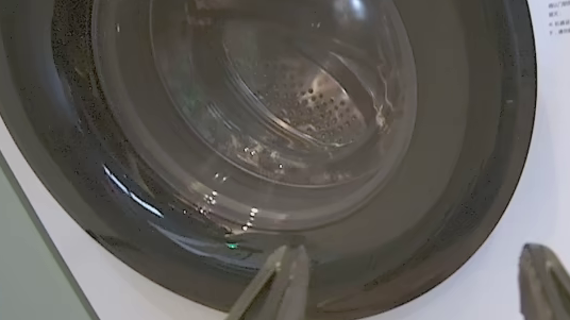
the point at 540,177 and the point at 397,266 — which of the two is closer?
the point at 540,177

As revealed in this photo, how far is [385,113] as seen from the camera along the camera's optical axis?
48.0 centimetres

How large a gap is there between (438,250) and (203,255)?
25.4 cm

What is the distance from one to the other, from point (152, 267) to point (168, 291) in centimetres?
6.5

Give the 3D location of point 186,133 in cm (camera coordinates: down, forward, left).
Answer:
(-2.7, 57.7, 9.7)

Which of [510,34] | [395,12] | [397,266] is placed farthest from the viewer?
[397,266]

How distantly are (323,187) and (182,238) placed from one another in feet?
0.538

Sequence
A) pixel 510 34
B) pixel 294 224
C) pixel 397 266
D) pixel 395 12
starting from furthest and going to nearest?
1. pixel 294 224
2. pixel 397 266
3. pixel 395 12
4. pixel 510 34

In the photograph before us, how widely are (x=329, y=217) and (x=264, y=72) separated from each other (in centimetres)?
15.5

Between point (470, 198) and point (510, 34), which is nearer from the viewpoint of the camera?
point (510, 34)

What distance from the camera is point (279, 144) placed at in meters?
0.548

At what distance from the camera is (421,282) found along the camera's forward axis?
1.621ft

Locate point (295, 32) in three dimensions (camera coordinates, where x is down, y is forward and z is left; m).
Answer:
(-0.115, 0.487, -0.010)

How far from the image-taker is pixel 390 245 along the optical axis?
50.2 centimetres

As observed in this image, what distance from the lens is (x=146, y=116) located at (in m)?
0.574

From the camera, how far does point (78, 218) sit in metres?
0.602

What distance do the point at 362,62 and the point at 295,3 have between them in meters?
0.076

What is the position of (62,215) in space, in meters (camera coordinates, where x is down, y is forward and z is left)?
(0.062, 0.652, 0.243)

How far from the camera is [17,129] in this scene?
0.564m

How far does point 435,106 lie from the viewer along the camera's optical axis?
17.08 inches

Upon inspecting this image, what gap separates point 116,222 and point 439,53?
1.254 feet

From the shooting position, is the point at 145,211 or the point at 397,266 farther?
the point at 145,211

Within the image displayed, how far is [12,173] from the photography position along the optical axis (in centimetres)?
65.6
